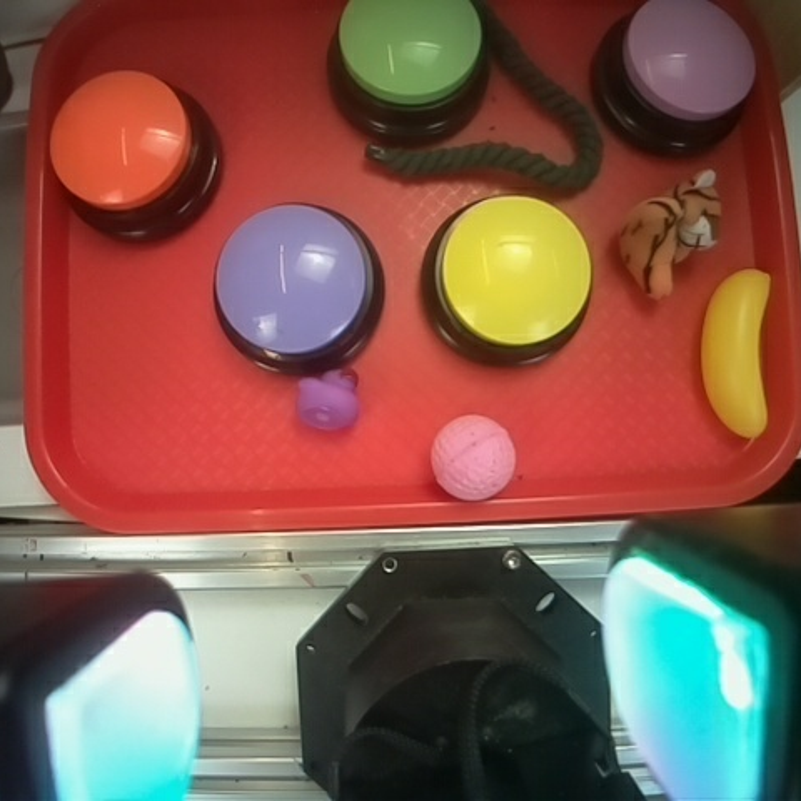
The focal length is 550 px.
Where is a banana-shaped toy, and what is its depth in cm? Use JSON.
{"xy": [735, 351], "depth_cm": 28.0}
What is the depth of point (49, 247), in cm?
28.8
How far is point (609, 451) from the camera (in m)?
0.294
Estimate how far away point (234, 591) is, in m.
0.289
